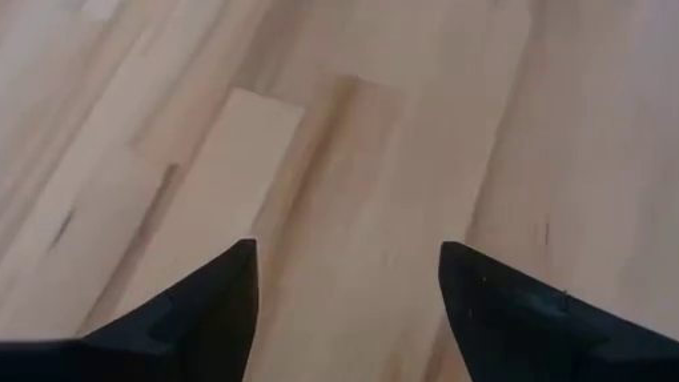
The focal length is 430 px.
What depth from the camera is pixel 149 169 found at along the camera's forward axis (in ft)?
0.717

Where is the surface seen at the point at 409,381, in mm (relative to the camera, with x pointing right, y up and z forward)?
(29, -79, 179)

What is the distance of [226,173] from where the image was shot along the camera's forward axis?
0.215 meters

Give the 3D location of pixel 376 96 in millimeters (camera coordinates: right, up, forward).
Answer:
(19, 49, 223)

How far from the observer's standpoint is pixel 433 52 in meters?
0.229

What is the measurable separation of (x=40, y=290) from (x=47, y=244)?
0.023 m

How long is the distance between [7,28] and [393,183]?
0.845 feet

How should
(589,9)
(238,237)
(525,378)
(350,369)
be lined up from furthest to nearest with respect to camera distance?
(589,9)
(238,237)
(350,369)
(525,378)

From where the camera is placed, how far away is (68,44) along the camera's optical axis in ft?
0.816

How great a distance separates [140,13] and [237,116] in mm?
98

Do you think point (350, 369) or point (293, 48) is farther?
point (293, 48)

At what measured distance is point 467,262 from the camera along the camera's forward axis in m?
0.093

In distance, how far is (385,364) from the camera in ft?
0.597

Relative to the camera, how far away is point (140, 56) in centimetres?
24.2

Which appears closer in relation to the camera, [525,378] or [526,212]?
[525,378]

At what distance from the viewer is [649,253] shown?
18.9 centimetres

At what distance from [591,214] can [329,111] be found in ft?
0.429

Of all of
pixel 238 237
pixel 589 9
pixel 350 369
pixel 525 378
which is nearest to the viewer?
pixel 525 378

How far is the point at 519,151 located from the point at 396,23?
0.313ft

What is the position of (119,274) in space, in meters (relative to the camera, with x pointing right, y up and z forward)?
(-0.106, -0.040, 0.201)

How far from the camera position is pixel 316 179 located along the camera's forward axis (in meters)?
0.211

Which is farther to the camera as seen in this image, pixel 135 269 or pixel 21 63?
pixel 21 63

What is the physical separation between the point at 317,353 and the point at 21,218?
168mm
